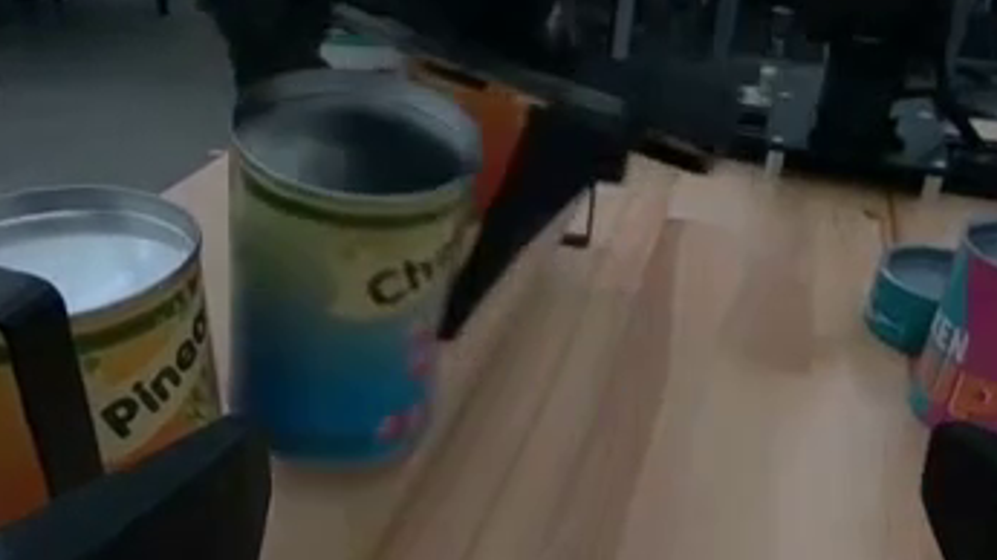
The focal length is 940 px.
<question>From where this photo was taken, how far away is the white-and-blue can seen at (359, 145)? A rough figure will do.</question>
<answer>25 cm</answer>
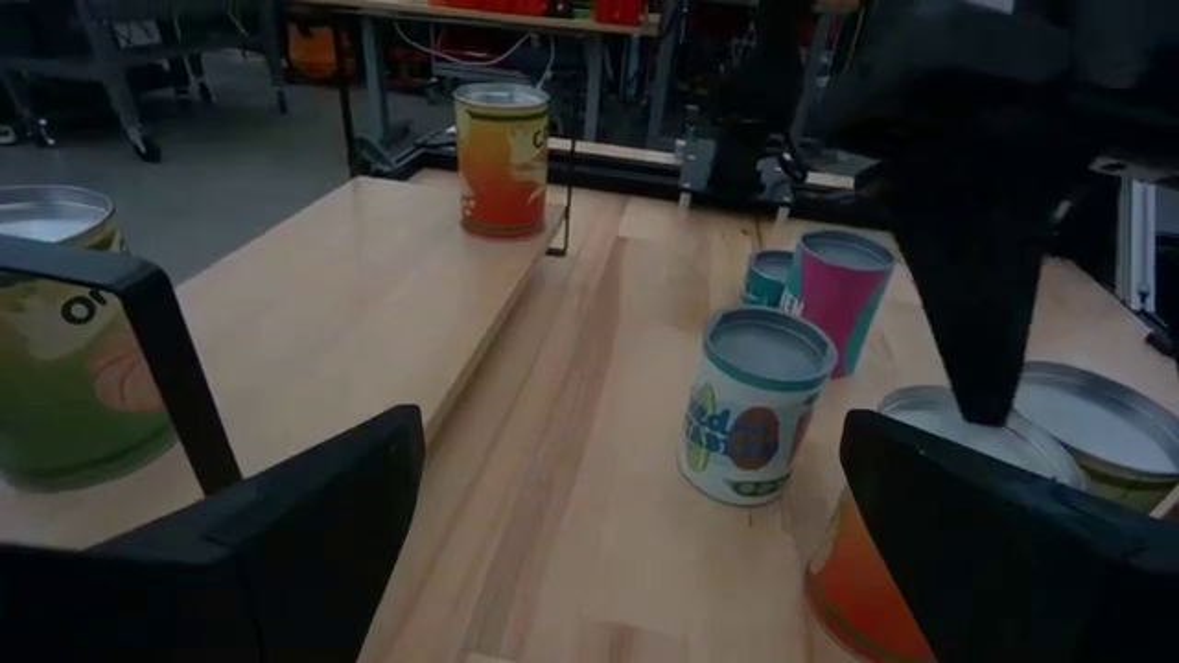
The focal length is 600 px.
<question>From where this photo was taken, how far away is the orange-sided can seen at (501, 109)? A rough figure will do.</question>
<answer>40 cm</answer>
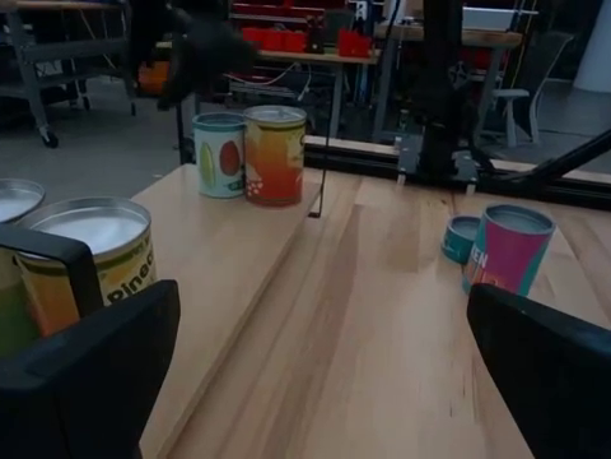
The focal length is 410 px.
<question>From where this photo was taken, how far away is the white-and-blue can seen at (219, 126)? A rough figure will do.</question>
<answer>45 cm</answer>
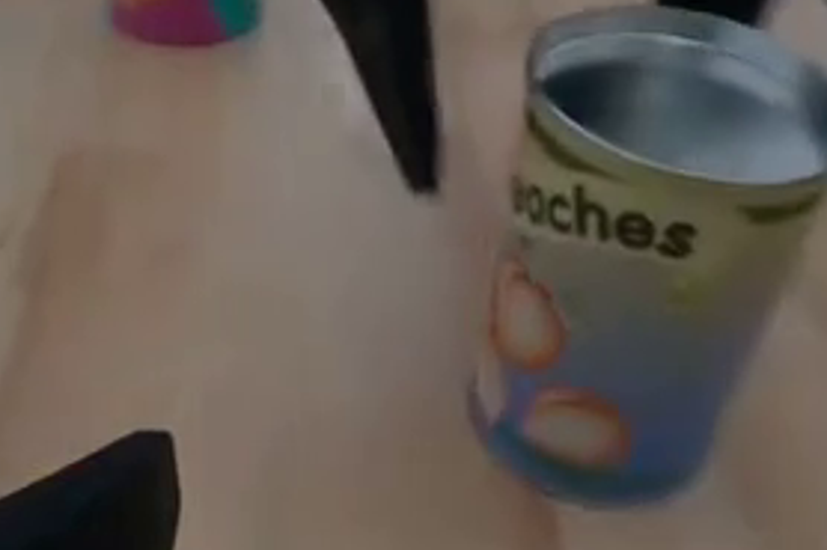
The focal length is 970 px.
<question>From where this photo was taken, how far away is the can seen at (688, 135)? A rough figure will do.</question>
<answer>19 cm</answer>
